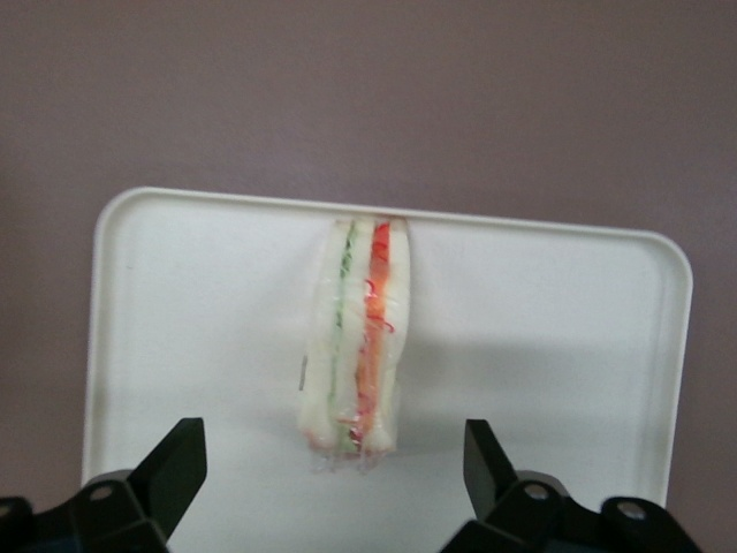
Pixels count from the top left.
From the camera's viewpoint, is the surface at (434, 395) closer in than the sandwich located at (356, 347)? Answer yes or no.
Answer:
no
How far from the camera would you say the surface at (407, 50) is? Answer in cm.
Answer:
about 28.6 cm
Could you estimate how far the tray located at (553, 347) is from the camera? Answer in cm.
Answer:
about 29.4 cm
